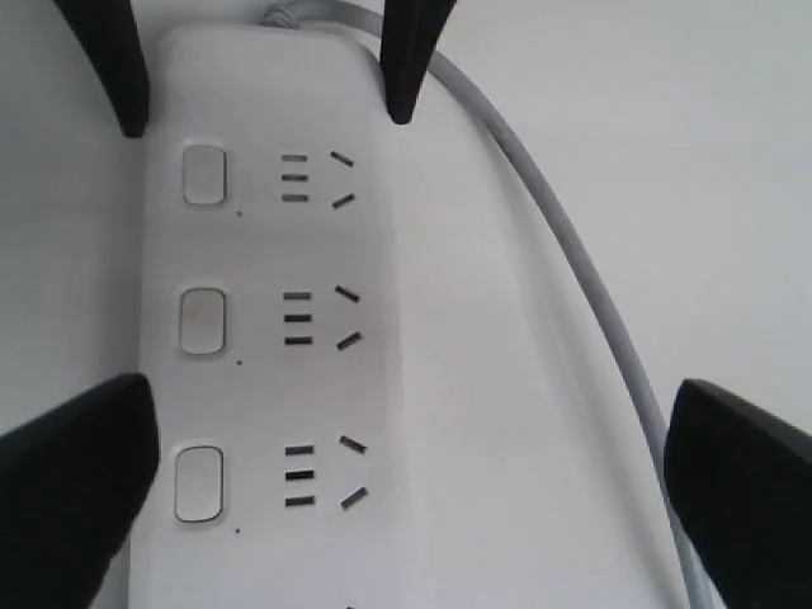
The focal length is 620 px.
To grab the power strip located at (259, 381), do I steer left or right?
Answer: Left.
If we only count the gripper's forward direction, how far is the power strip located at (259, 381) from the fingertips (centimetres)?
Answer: 4.8 centimetres.
